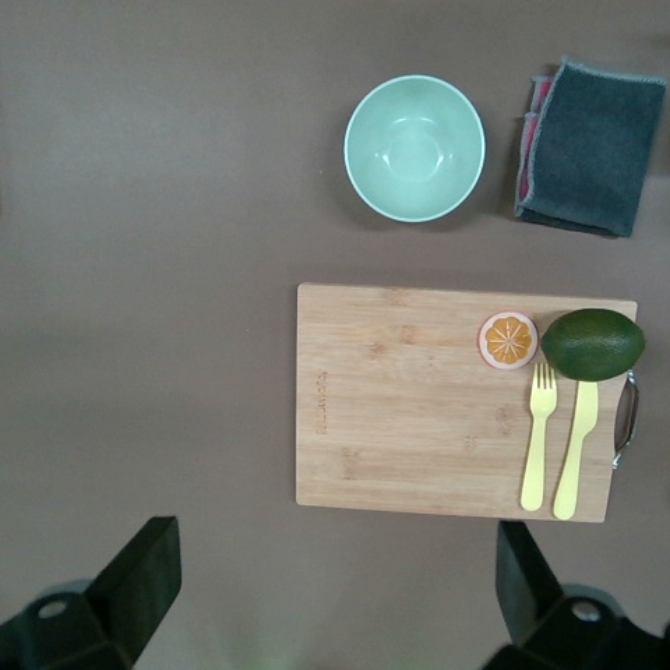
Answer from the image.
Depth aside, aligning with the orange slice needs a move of 0.139 meters right and 0.017 meters up.
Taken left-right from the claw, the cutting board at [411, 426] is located 0.047 meters right.
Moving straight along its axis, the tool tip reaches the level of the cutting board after 0.383 meters.
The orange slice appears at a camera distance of 0.524 meters.
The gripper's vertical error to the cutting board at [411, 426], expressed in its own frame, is 0.076 meters down.
